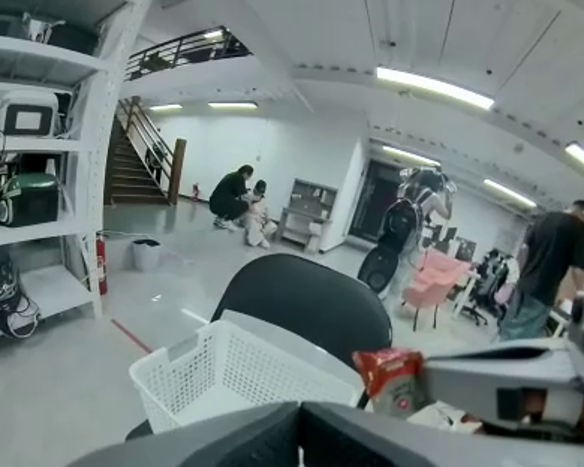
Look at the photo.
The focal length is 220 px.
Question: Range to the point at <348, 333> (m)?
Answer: 0.46m

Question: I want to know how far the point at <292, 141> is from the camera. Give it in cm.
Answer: 454cm

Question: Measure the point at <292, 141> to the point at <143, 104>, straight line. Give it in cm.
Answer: 384cm

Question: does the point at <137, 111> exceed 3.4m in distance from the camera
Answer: yes

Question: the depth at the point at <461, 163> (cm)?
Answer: 406cm

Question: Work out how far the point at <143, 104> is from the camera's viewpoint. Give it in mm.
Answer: 4826mm

